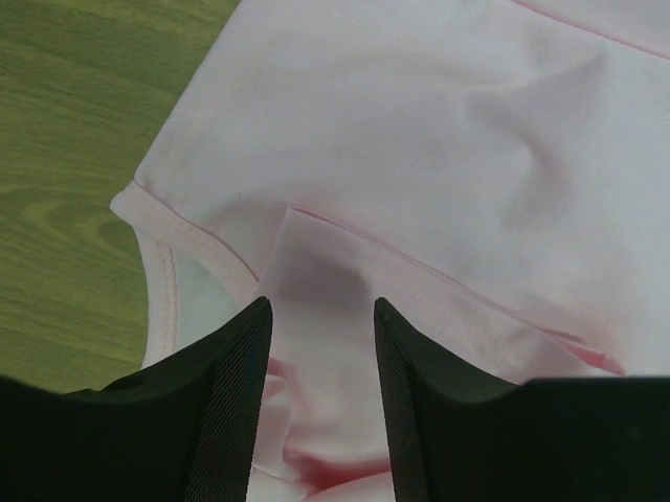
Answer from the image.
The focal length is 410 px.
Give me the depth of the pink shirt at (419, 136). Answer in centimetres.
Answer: 15.2 cm
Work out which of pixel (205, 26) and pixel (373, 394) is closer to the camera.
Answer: pixel (205, 26)
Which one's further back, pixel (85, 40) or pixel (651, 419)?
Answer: pixel (85, 40)
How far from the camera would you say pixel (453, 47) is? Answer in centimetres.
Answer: 14.3 cm
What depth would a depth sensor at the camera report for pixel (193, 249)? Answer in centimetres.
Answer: 16.7 cm
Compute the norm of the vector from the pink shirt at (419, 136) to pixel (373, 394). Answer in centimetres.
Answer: 11.2 cm
